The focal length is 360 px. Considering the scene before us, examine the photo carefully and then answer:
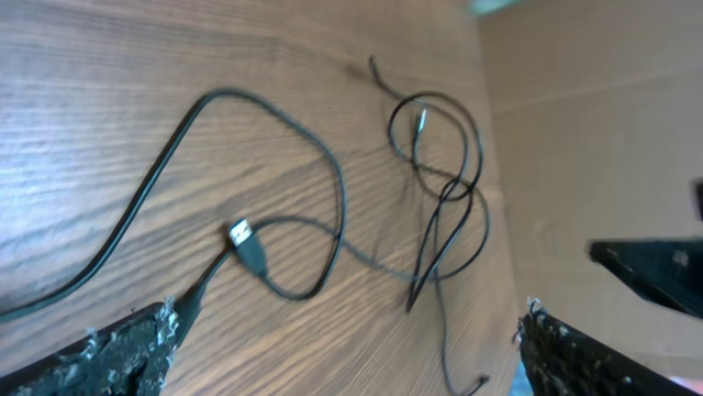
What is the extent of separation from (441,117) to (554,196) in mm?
390

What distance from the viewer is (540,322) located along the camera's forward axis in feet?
0.287

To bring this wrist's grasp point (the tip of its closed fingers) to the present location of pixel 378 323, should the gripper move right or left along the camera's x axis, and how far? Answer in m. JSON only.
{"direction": "right", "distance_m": 0.028}

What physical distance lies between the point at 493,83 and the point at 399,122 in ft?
1.553

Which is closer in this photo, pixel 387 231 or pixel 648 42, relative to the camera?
pixel 387 231

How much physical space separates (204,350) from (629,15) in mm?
863

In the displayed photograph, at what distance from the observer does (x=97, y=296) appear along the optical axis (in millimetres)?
178

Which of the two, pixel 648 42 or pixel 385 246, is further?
pixel 648 42

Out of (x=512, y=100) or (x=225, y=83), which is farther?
(x=512, y=100)

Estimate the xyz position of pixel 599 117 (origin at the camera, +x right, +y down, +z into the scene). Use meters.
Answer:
(0.496, -0.163, 0.711)

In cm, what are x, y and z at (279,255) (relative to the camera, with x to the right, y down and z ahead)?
(-5.7, 4.4, 27.7)

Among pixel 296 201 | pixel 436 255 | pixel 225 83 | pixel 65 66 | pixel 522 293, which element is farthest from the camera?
pixel 522 293

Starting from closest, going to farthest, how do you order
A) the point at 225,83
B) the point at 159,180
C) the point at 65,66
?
the point at 65,66
the point at 159,180
the point at 225,83

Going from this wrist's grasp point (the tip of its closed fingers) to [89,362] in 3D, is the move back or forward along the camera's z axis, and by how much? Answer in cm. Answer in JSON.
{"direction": "back", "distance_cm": 3.0}

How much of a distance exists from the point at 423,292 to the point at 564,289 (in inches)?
20.65

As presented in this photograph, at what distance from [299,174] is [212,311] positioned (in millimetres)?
128

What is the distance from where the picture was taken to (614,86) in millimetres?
688

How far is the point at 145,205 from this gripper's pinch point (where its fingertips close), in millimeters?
160

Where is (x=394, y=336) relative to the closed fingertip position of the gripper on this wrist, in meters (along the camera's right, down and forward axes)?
(0.049, 0.121, 0.307)

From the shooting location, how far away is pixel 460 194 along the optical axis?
0.608 metres

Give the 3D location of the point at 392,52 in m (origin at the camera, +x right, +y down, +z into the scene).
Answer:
(0.052, -0.189, 0.460)

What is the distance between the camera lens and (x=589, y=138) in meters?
0.727

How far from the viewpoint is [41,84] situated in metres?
0.169

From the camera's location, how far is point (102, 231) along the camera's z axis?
183mm

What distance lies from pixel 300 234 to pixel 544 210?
2.272ft

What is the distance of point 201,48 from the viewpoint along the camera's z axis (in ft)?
0.784

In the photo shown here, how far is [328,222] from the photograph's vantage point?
328 millimetres
